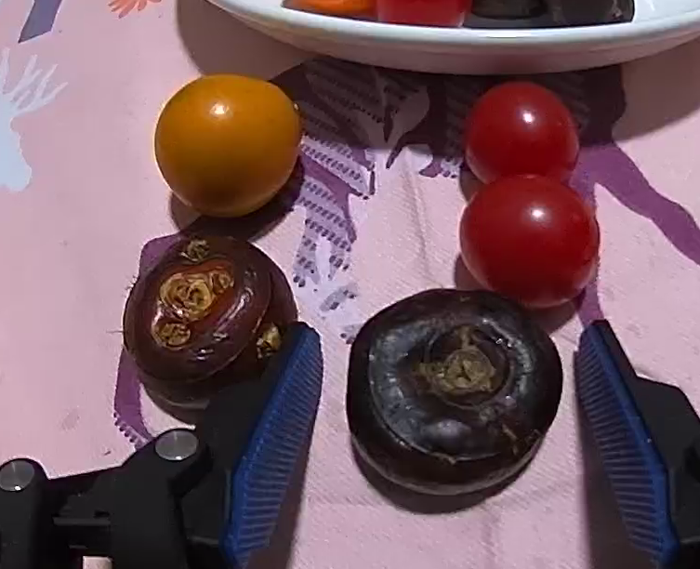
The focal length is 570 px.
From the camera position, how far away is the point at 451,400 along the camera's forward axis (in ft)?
0.338

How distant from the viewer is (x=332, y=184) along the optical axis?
16.0cm

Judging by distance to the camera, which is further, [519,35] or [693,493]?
[519,35]

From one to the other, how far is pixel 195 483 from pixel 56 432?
0.254ft

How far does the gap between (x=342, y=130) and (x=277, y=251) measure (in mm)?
44

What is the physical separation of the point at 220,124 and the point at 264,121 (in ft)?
0.037

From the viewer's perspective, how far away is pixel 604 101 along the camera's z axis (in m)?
0.156

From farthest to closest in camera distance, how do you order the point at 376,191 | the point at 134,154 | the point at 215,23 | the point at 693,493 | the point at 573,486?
the point at 215,23 → the point at 134,154 → the point at 376,191 → the point at 573,486 → the point at 693,493

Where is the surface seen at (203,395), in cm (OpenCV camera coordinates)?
(-3.2, 2.5, 12.1)

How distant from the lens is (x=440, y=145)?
0.160 metres

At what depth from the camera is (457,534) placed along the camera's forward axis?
0.109 m

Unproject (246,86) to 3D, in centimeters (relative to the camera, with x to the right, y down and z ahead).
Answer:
(-2.7, -4.9, 13.8)

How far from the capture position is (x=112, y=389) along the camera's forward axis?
13.7 cm

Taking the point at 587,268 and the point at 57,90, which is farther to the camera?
the point at 57,90

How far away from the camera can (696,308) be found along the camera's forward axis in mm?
123

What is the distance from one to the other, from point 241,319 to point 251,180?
0.040 m

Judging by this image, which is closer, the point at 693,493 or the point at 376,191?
the point at 693,493

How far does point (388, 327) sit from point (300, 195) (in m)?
0.062

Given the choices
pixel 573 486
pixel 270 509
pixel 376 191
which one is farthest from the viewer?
pixel 376 191

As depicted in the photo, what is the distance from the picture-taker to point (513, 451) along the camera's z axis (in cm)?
10.0

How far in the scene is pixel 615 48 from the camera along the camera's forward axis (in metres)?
0.126

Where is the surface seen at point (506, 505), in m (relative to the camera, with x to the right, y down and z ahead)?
(0.030, 0.047, 0.110)

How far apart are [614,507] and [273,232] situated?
4.27 inches
